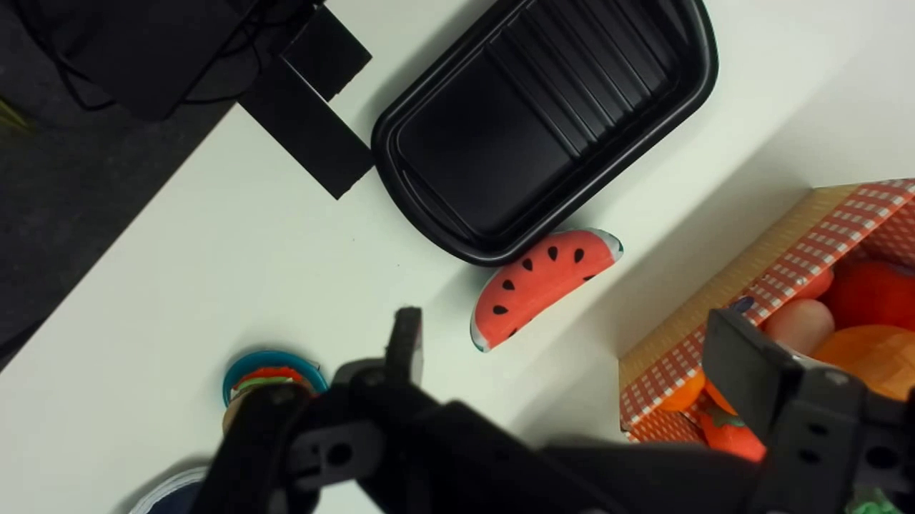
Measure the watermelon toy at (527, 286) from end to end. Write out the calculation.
Physical size: about 12.7 cm
Opposite edges: (470, 327), (605, 232)
Size in the image = sqrt((605 - 470)^2 + (327 - 232)^2) = 165 px
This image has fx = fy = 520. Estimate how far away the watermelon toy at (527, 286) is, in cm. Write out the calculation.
Depth = focal length * physical size / size in the image = 520 * 12.7 / 165 = 40.0 cm
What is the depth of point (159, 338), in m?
0.474
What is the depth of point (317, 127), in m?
0.414
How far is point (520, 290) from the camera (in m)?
0.404
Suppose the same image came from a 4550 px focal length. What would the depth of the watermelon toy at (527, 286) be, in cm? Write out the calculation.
Depth = focal length * physical size / size in the image = 4550 * 12.7 / 165 = 350.2 cm
